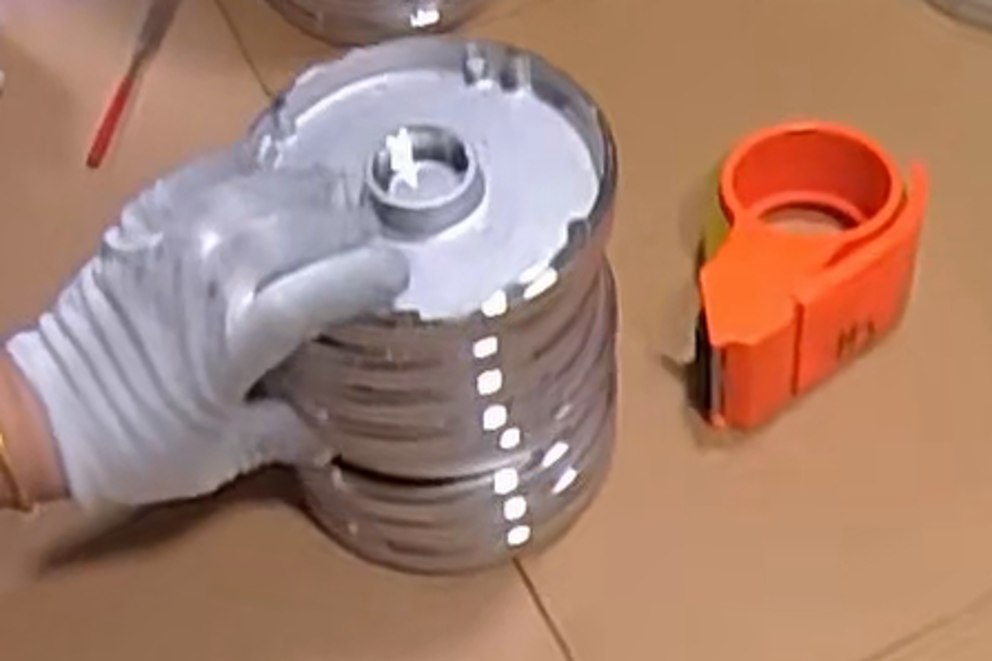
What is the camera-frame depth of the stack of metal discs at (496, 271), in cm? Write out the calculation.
Edges: (433, 36), (433, 572)
Actual size across the view ≈ 20.8 cm
Apparent size = 572 - 36 = 536 px
Focal length ≈ 1520 px
Depth = focal length · actual size / apparent size = 1520 · 20.8 / 536 = 59.0 cm
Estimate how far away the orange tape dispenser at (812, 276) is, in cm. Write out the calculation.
Edges: (773, 125), (773, 419)
Actual size across the view ≈ 12.9 cm
Apparent size = 419 - 125 = 294 px
Depth = focal length · actual size / apparent size = 1520 · 12.9 / 294 = 66.7 cm
